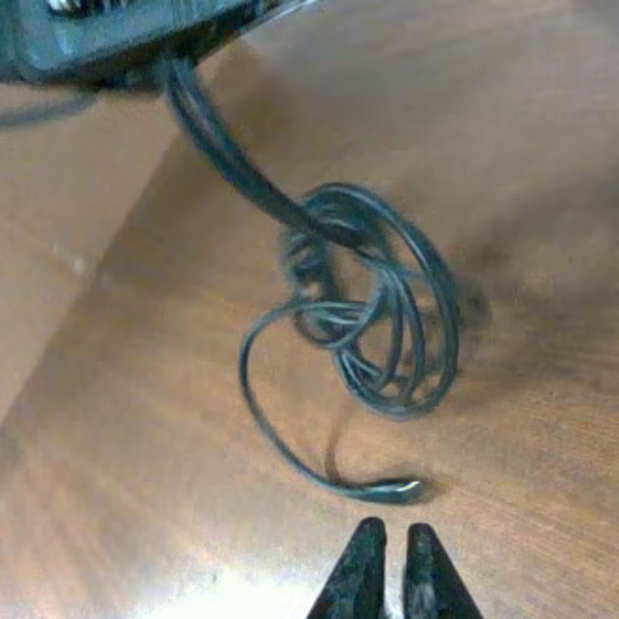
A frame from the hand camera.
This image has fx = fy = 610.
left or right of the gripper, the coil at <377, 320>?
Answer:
left
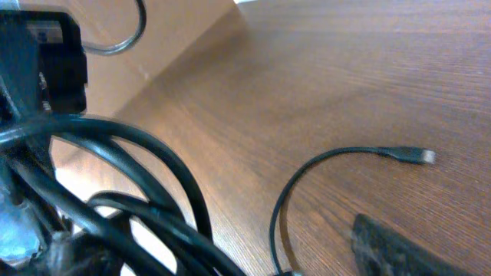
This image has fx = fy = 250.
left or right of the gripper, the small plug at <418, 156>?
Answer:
right
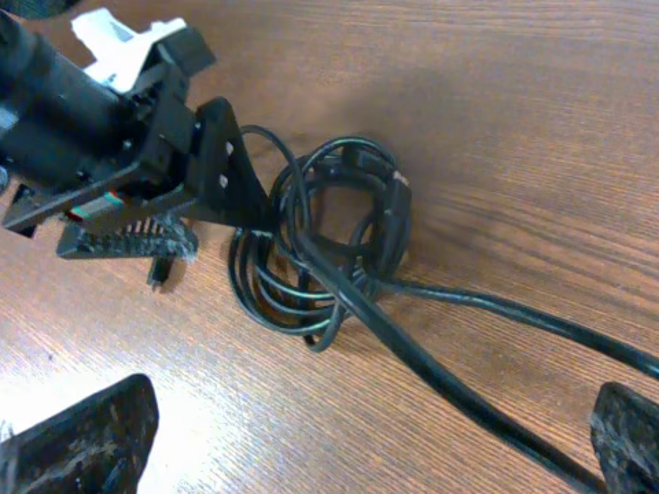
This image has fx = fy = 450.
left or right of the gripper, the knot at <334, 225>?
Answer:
left
